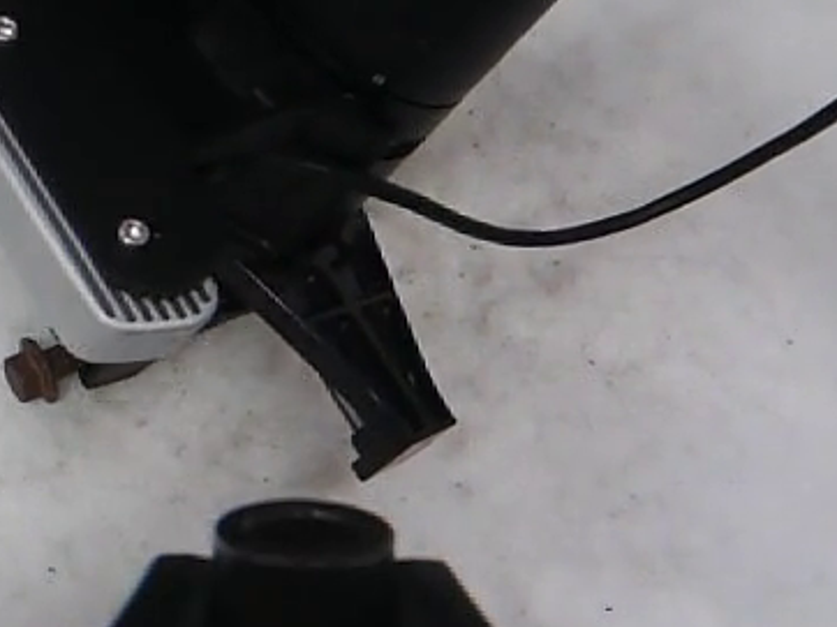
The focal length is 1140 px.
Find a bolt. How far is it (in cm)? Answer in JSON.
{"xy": [38, 369], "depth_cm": 32.2}
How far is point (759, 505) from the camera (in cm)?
36.6
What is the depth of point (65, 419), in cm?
33.2
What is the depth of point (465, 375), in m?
0.364
